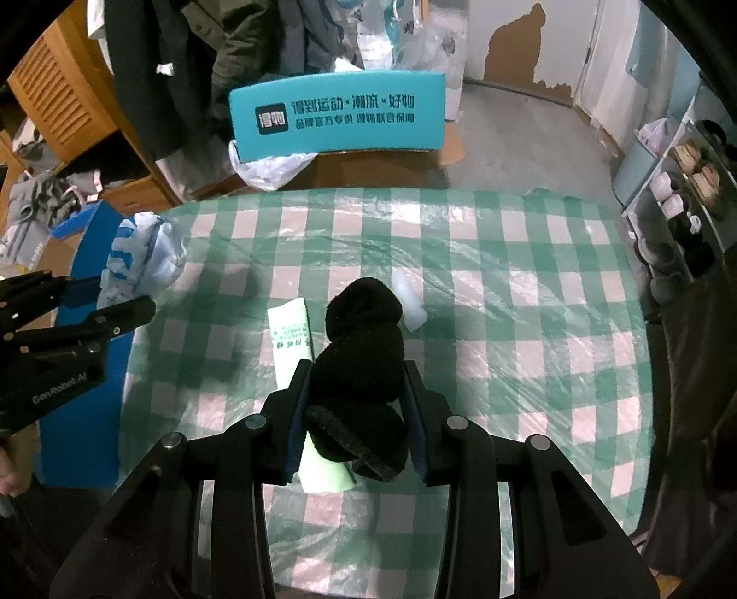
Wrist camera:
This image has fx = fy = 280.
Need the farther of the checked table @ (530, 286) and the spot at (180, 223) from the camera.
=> spot at (180, 223)
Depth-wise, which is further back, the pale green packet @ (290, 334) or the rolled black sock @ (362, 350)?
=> pale green packet
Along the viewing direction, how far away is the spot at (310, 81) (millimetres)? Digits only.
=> 331
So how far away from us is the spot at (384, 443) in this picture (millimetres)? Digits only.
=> 95
